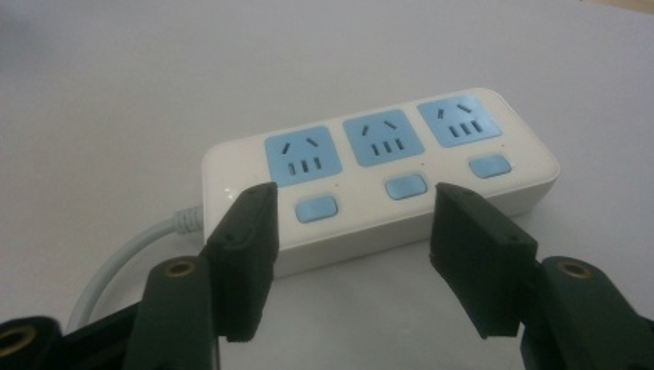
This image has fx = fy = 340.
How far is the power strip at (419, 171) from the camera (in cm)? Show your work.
Actual size ≈ 16.4 cm
Opposite edges: (205, 220), (542, 143)
Size in the image = √((542 − 205)² + (220 − 143)²) = 346 px
Depth = focal length × actual size ÷ size in the image = 340 × 16.4 ÷ 346 = 16.1 cm
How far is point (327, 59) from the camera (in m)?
0.261
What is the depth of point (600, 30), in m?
0.263
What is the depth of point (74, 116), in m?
0.238
